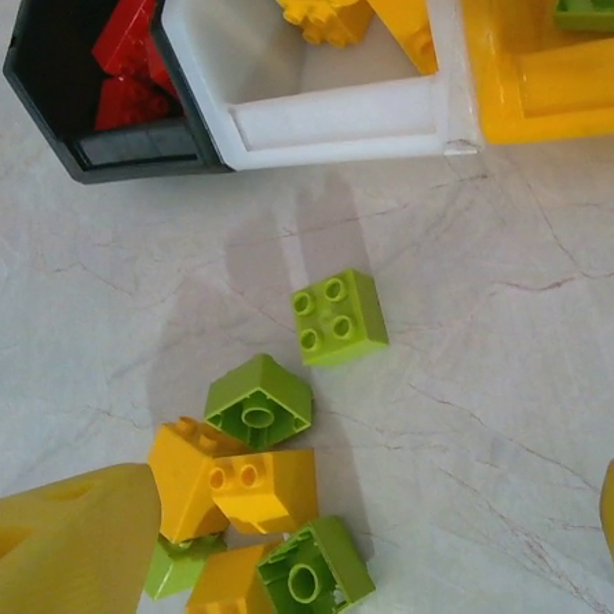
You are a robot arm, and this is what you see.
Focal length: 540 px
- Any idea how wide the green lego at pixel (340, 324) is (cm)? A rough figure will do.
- 3cm
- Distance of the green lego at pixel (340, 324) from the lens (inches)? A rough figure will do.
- The camera is 8in from the green lego at pixel (340, 324).
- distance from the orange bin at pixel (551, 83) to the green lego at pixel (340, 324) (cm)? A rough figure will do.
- Roughly 11cm.
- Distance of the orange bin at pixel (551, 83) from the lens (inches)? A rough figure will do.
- The camera is 7in from the orange bin at pixel (551, 83).
